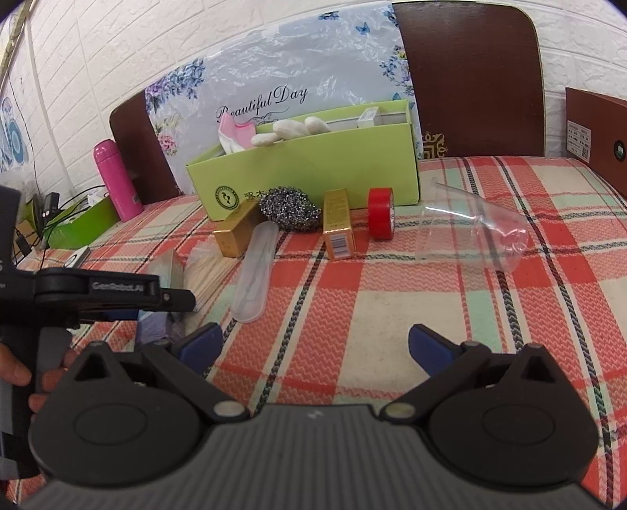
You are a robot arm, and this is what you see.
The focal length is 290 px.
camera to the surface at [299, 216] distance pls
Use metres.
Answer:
I'd say 0.28 metres.
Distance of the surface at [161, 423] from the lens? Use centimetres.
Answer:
Close to 5 centimetres.
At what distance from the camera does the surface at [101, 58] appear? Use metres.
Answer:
It's 0.43 metres away.
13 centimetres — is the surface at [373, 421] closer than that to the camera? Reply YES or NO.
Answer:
YES.
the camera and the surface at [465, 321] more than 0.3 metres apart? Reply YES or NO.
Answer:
NO.
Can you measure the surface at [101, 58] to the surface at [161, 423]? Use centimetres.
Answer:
Roughly 80 centimetres in a straight line.
